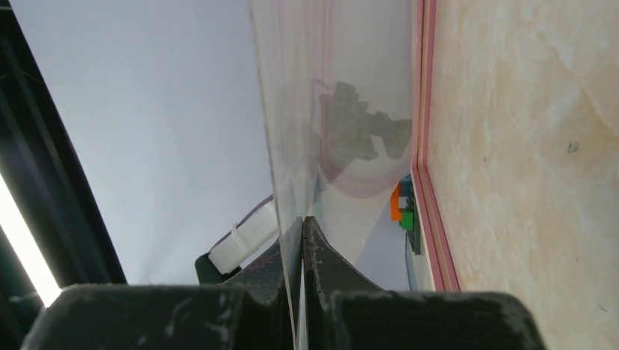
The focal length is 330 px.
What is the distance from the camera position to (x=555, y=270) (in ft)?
0.437

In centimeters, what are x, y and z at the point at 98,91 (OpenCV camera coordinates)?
(-54.1, -21.5, 82.8)

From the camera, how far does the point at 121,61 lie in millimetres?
785

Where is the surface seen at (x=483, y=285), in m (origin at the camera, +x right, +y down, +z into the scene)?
(0.125, 0.080, 0.229)

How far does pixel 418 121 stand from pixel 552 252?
0.361 m

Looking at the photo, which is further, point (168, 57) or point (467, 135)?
point (168, 57)

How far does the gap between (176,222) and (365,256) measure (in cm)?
55.8

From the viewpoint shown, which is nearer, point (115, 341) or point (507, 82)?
point (115, 341)

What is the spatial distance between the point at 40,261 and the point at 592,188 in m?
2.636

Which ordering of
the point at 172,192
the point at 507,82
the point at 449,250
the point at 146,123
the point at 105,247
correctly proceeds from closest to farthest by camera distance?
1. the point at 507,82
2. the point at 449,250
3. the point at 146,123
4. the point at 172,192
5. the point at 105,247

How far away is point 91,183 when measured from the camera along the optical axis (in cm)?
96.4

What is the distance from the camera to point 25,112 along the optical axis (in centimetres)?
194.8

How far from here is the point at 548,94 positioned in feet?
0.444

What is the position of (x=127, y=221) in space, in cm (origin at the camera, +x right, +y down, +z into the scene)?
(-56.1, 14.3, 99.5)

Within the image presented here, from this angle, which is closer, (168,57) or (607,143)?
(607,143)

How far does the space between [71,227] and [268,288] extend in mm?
2734

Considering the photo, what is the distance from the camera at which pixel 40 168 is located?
2036 millimetres

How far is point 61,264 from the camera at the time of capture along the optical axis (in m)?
2.186

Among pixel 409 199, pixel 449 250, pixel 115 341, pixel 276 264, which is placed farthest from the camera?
pixel 409 199

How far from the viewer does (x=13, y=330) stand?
1954 millimetres

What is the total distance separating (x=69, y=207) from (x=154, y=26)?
2.042 m

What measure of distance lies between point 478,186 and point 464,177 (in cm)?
3.7

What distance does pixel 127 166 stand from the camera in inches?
35.71
